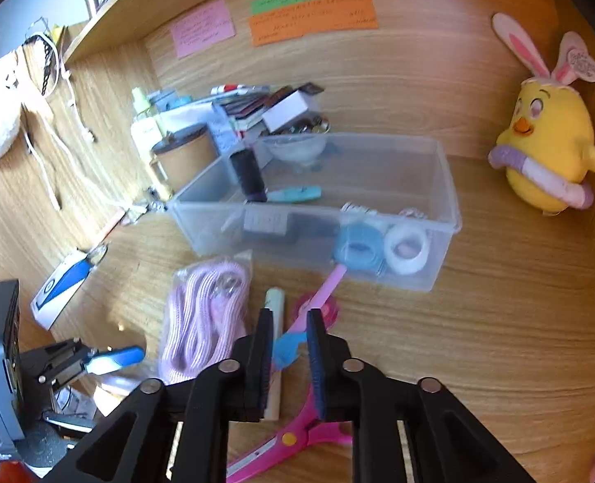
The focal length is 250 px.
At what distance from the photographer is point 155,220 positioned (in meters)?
0.38

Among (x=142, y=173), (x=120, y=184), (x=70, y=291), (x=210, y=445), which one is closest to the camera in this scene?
(x=210, y=445)

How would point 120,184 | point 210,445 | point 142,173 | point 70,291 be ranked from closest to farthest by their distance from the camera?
point 210,445, point 70,291, point 120,184, point 142,173

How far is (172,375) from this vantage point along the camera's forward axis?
0.496 feet

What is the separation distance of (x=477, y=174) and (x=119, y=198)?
0.63 meters

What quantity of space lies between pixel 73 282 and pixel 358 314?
412 mm

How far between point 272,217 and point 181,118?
0.28 m

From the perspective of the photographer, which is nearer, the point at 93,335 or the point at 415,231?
the point at 415,231

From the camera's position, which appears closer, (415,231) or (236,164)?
(415,231)

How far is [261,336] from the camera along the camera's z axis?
9.2cm

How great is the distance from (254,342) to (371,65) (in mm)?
400

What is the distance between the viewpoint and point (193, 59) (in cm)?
38.2

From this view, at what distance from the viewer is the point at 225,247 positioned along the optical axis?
0.26 metres

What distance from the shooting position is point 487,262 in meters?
0.19

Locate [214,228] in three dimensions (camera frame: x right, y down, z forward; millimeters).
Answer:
(-79, -13, 234)

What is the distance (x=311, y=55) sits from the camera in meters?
0.33

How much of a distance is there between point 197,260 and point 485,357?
0.30 meters

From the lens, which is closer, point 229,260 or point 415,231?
point 415,231

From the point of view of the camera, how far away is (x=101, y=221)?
1.252ft

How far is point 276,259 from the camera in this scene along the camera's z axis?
0.24 m

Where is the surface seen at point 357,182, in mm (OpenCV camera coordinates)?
(81, -80, 328)

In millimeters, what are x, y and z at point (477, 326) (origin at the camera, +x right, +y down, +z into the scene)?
(142, 64, 154)

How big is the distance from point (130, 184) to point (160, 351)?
40.8cm
